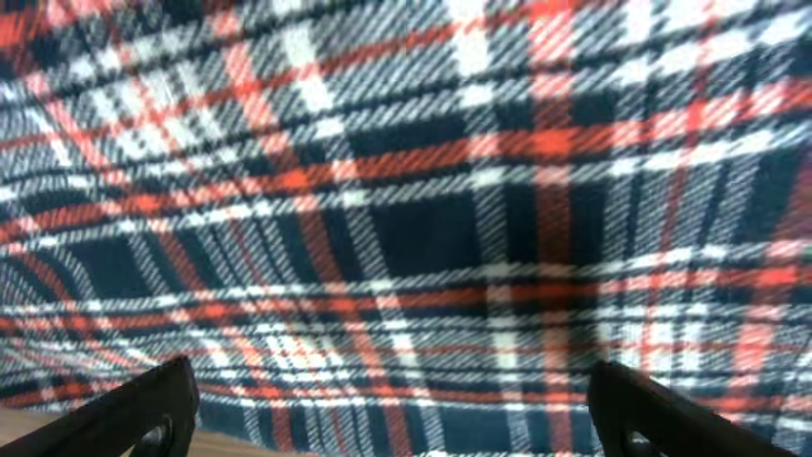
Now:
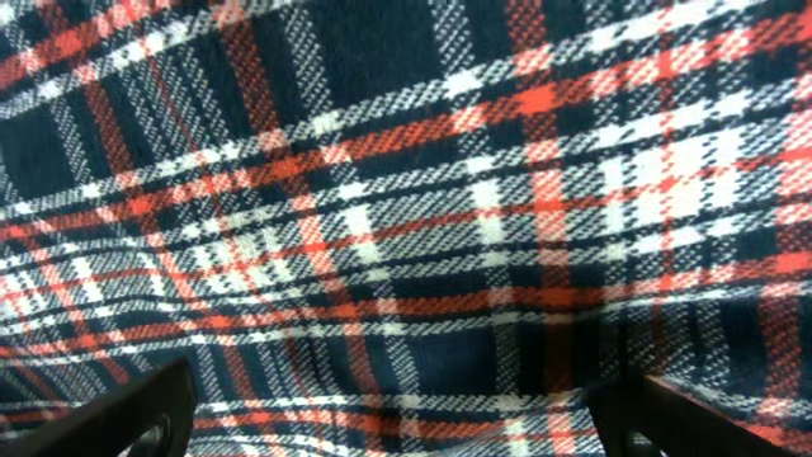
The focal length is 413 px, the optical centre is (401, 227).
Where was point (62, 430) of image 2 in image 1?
on the gripper
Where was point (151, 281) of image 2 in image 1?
[51, 146]
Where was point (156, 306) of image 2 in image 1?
[65, 180]
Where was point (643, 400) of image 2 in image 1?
on the gripper
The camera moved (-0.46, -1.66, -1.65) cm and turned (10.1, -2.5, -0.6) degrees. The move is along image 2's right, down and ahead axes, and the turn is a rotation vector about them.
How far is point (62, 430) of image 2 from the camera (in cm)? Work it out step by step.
Match in image 1: it moves with the camera, so can't triangulate
Depth ≈ 6.0 cm
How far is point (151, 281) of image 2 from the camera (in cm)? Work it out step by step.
Match in image 1: (51, 146)
Lens distortion: small
With the camera's turn undone = (51, 146) rotated by (-10.1, 2.5, 0.6) degrees = (87, 218)
Disparity in x = 87 - 151 = -64 px
Pixels from centre = 87 - 401 = -314 px
Depth = (focal length × move right - pixels from centre × move ahead) / disparity = (413 × (-0.46) - (-314) × (-1.65)) / (-64) = (-189.98 - 518.1) / (-64) = -708.08 / (-64) = 11.1 cm
